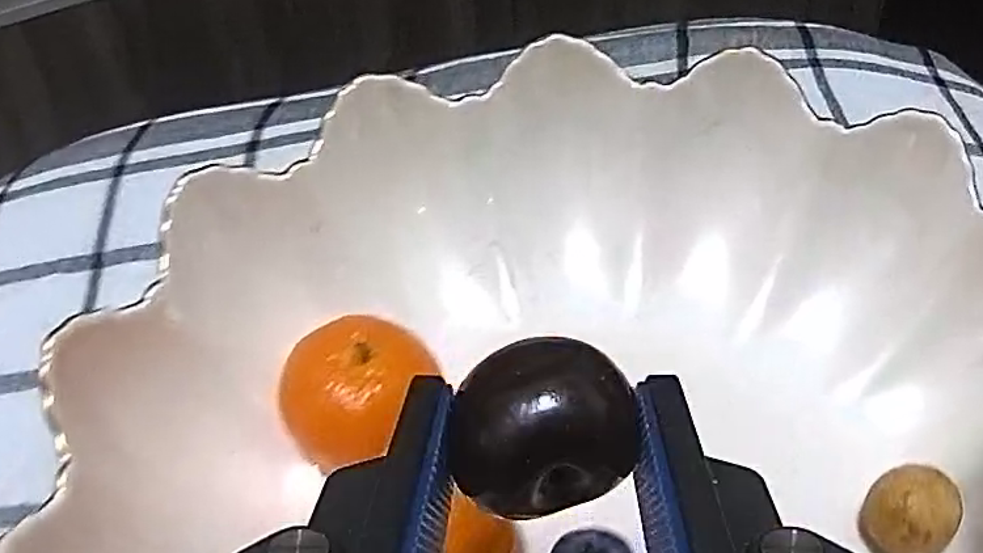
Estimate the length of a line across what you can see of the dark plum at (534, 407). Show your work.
Physical span ≈ 2.5 cm
Edges: (513, 344), (568, 508)
Span in the image = √((568 - 513)² + (508 - 344)²) = 173 px
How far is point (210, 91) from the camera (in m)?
0.699
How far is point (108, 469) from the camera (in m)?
0.170
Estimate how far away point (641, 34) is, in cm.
36.5
